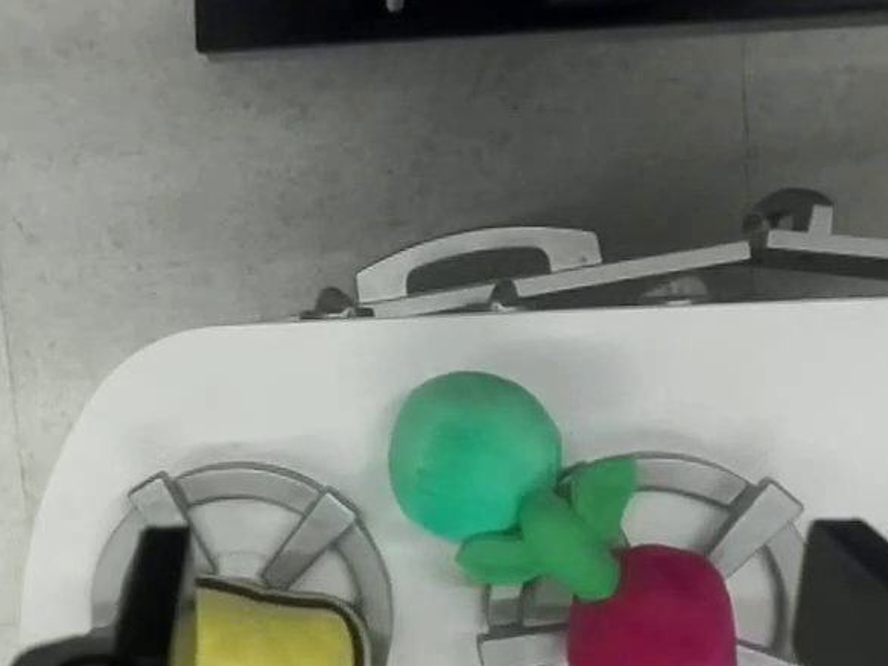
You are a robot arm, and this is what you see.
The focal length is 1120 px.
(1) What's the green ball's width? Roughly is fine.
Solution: About 7 centimetres
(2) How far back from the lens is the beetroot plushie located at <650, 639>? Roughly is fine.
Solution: About 43 centimetres
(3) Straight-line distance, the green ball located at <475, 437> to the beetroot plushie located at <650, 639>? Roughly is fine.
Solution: About 10 centimetres
